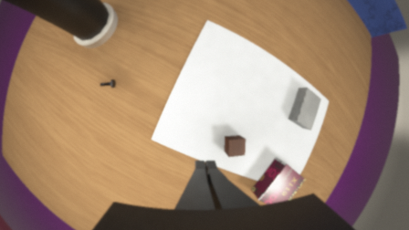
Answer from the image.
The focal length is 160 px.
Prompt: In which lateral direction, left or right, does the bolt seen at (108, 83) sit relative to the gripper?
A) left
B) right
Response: A) left

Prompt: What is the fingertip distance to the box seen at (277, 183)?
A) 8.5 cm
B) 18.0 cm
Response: B) 18.0 cm

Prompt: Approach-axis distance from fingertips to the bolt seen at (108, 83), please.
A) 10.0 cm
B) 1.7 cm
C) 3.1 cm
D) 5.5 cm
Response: A) 10.0 cm

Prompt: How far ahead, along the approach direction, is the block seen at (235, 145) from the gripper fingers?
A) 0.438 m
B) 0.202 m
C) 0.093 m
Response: C) 0.093 m

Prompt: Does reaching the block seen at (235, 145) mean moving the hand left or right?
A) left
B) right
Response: B) right

